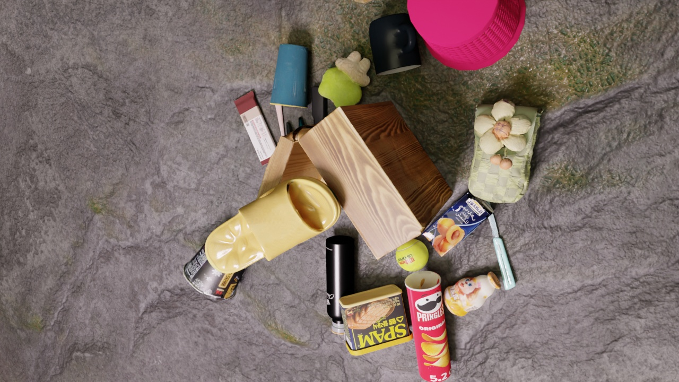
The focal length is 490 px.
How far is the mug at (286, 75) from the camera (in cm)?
99.7
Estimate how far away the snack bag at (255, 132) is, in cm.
108.2
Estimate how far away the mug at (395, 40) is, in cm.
88.1
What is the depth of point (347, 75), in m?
0.944
